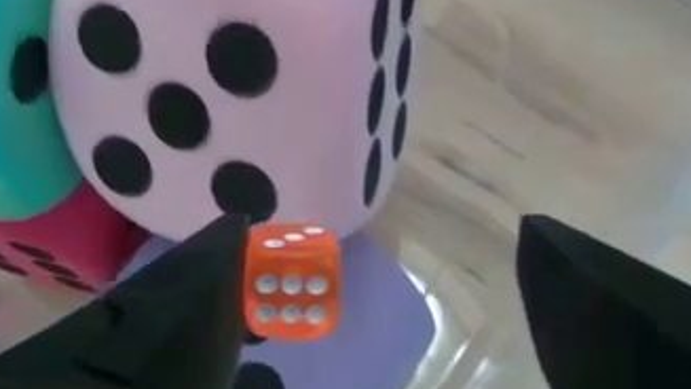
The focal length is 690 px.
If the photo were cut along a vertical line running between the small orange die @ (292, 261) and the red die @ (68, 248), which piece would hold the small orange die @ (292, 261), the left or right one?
right
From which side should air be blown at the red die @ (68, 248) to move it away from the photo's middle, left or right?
right
